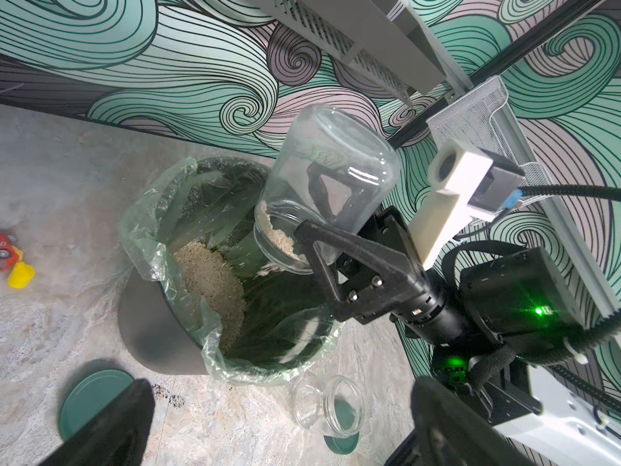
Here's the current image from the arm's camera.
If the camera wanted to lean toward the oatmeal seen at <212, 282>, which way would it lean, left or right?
Left
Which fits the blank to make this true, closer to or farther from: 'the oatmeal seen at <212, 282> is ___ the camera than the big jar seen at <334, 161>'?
Farther from
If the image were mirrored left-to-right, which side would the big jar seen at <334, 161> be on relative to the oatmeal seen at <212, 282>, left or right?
Left
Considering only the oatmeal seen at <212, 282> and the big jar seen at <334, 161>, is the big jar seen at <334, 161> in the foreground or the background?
The foreground
